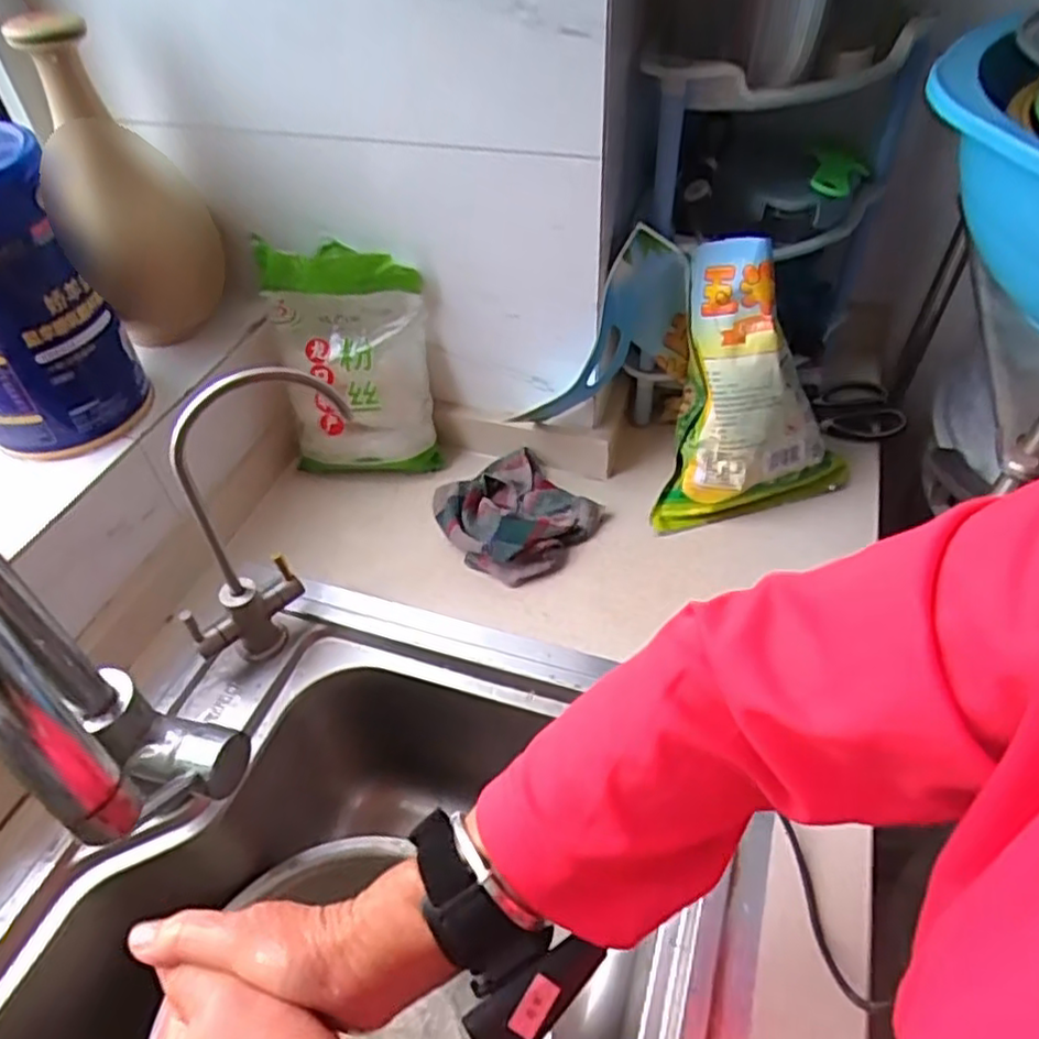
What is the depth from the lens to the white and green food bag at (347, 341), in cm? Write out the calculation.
Edges: (332, 241), (356, 472)
Physical span parallel to the image plane ≈ 22.1 cm
Apparent span = √((356 − 332)² + (472 − 241)²) = 232 px
Focal length ≈ 740 px
Depth = focal length × physical span ÷ apparent span = 740 × 22.1 ÷ 232 = 70.5 cm
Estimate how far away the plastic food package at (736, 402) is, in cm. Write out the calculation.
Edges: (747, 237), (747, 508)
Physical span parallel to the image plane ≈ 24.1 cm
Apparent span = 508 − 237 = 271 px
Depth = focal length × physical span ÷ apparent span = 740 × 24.1 ÷ 271 = 65.8 cm
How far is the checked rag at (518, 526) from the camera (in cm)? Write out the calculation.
Edges: (459, 480), (553, 573)
Physical span parallel to the image plane ≈ 12.4 cm
Apparent span = √((553 − 459)² + (573 − 480)²) = 132 px
Depth = focal length × physical span ÷ apparent span = 740 × 12.4 ÷ 132 = 69.5 cm
